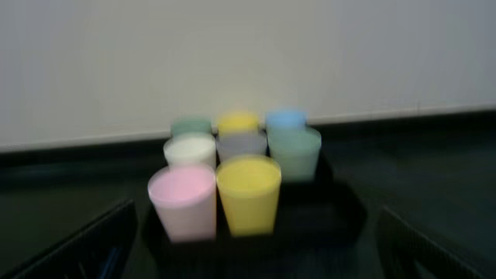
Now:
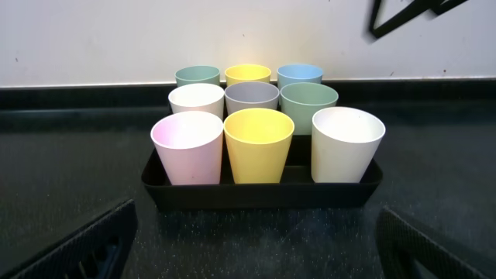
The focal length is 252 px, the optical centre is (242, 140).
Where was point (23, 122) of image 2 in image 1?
[24, 181]
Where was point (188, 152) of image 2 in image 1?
[184, 209]
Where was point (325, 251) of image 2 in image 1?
out of view
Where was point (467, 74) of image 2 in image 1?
[439, 106]
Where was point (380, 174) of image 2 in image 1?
[364, 213]
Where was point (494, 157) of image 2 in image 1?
[473, 186]
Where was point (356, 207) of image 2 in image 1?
[348, 247]
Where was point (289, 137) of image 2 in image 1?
[277, 186]
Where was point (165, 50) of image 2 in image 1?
[159, 105]
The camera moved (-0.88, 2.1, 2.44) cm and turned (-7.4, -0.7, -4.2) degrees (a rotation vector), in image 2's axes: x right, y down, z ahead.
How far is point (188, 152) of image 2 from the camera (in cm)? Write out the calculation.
In image 1: (184, 209)
Lens distortion: small
Corrected for the turn = (184, 209) rotated by (7.4, 0.7, 4.2) degrees = (185, 171)
Disparity in y = 171 - 152 = 19 px
Pixels from centre = 171 - 140 = 31 px
Depth = (focal length × move down - pixels from centre × move ahead) / disparity = (252 × 2.1 - 31 × 2.44) / 19 = (529.2 - 75.64) / 19 = 453.56 / 19 = 23.9 cm
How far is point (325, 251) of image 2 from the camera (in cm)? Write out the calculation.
In image 1: out of view, so can't triangulate
Depth ≈ 24.7 cm
